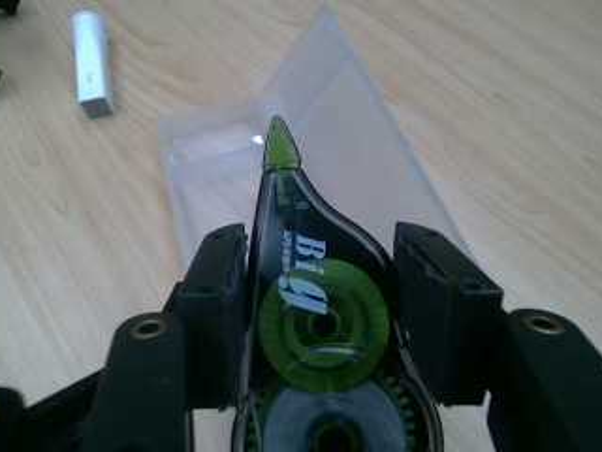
whether the case at pixel 339,142 is farther from the viewer than the tape roller at pixel 311,283
=> Yes.
How much further from the lens than the surface at 311,211 is the surface at 557,164? No need to be exact.
=> 7 inches.
Find the depth of the surface at 345,87. No need to be exact.
=> 12 inches.
